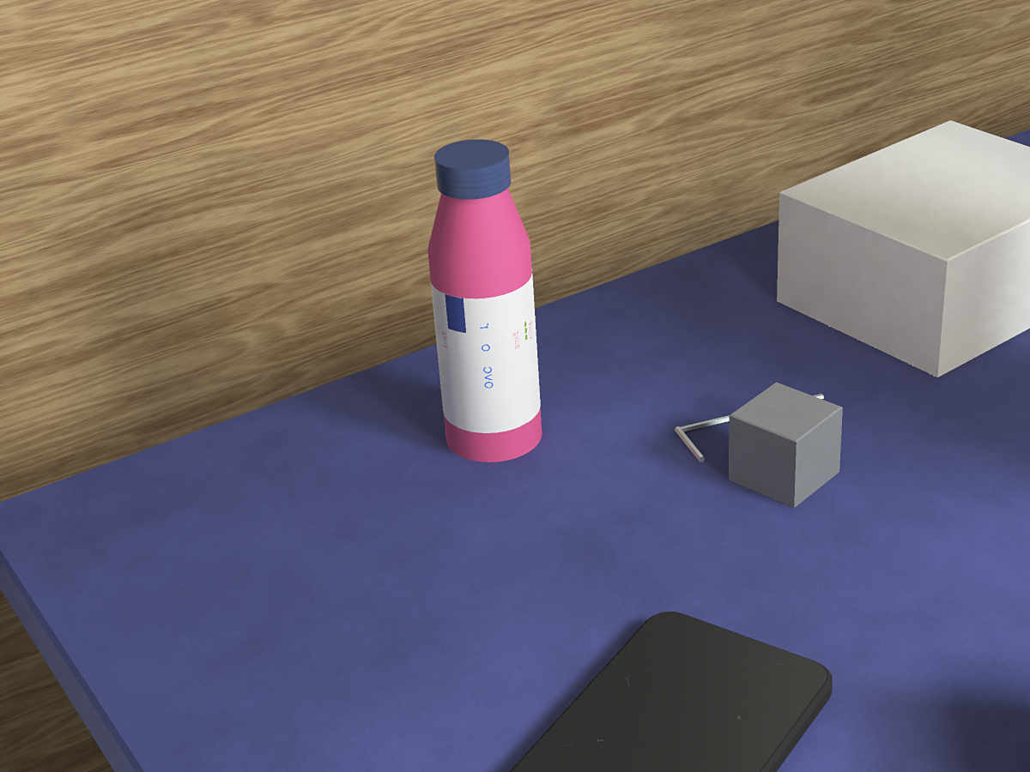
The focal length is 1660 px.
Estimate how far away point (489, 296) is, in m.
0.67
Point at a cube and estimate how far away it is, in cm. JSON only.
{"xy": [784, 443], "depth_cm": 66.1}
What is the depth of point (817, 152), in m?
1.36
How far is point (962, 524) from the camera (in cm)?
65.7
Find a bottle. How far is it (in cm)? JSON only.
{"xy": [483, 306], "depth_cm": 67.6}
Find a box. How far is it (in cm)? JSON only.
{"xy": [915, 247], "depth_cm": 73.3}
